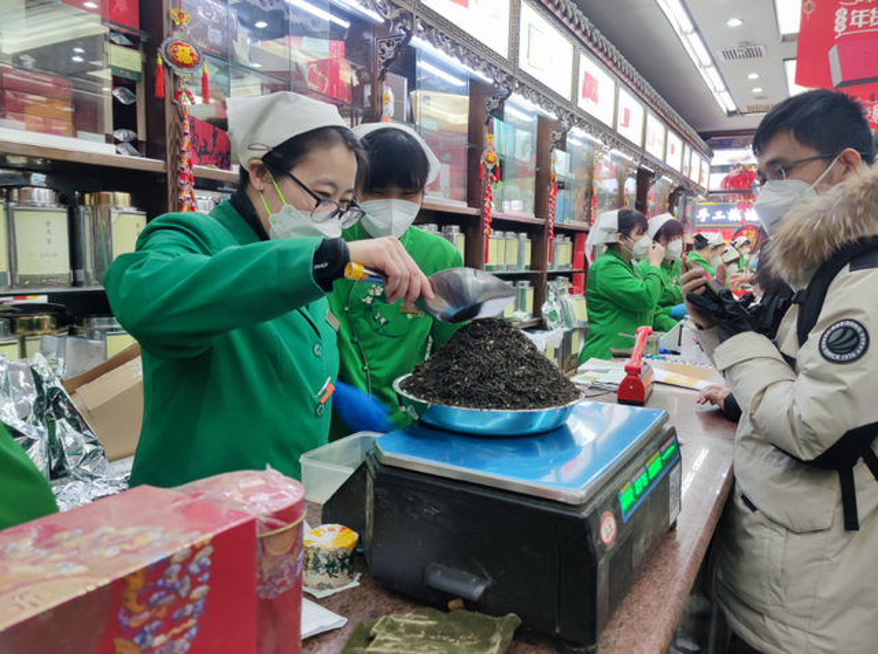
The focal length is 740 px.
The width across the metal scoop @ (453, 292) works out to 0.10 m.
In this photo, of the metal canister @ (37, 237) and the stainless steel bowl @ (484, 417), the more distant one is the metal canister.
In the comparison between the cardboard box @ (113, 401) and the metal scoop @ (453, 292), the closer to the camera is the metal scoop.
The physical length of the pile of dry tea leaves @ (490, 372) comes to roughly 0.29 m.
